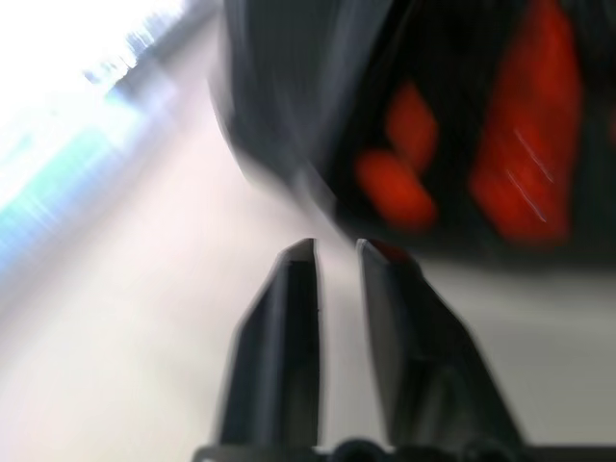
<question>What's the depth of pixel [383, 256] in this frame?
[A] 13.3cm [B] 8.4cm</question>
<answer>B</answer>
<question>What's the depth of pixel [392, 424] in this frame?
[A] 7.2cm [B] 4.3cm</question>
<answer>A</answer>
<question>What's the depth of pixel [480, 369] in this frame?
[A] 3.5cm [B] 6.3cm</question>
<answer>B</answer>
<question>What's the depth of pixel [382, 416] in this frame?
[A] 7.4cm [B] 4.9cm [C] 3.3cm [D] 2.2cm</question>
<answer>A</answer>
<question>What's the depth of pixel [406, 255] in this frame?
[A] 4.1cm [B] 8.4cm</question>
<answer>B</answer>
<question>What's the length of the vector from pixel [480, 369] to pixel [383, 256]?
[A] 1.4cm [B] 3.0cm</question>
<answer>B</answer>
<question>Distance between pixel [406, 255] and pixel [382, 416] please
[A] 3.3cm [B] 7.0cm</question>
<answer>A</answer>
